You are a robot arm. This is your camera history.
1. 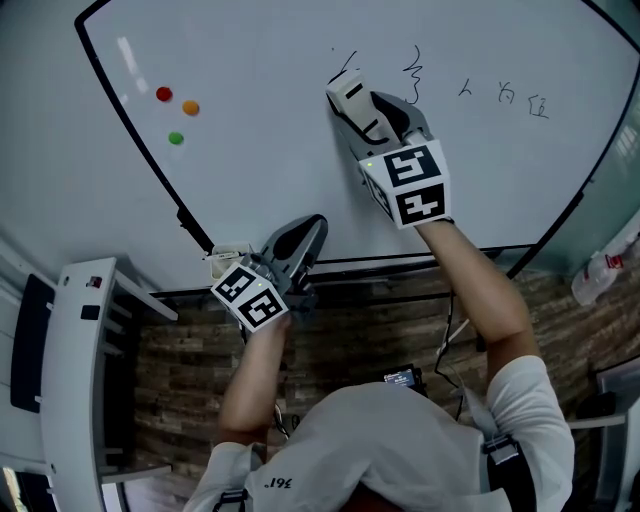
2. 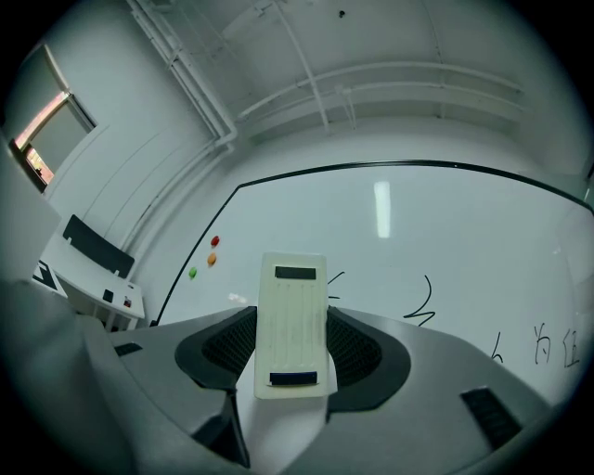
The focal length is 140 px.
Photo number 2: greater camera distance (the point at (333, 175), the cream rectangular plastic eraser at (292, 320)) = The point at (333, 175).
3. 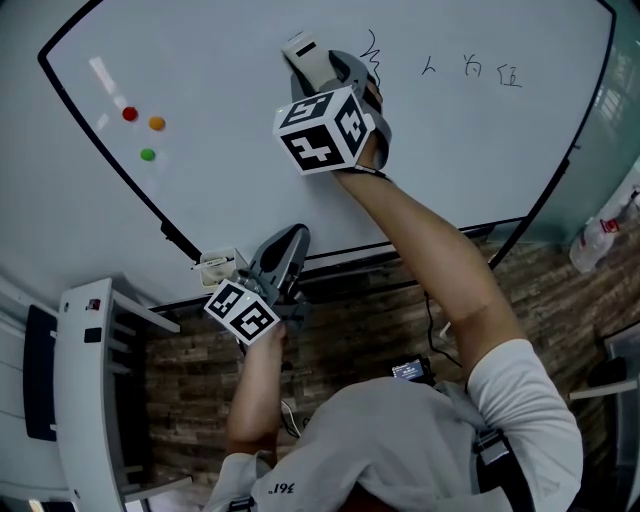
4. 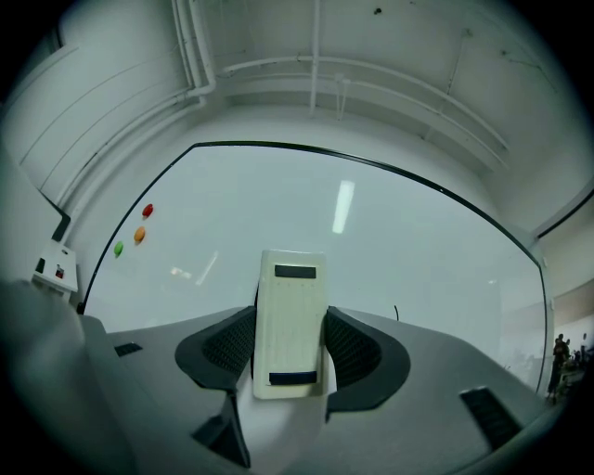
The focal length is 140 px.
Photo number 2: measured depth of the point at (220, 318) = 6.8 cm.
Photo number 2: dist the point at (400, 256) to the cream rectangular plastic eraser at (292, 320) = 14.4 cm.
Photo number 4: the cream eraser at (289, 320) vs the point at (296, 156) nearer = The cream eraser at (289, 320).
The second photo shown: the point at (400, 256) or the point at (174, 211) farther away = The point at (174, 211).
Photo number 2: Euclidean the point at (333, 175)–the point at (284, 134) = 217.1 cm.
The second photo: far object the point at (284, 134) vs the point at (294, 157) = The point at (284, 134).
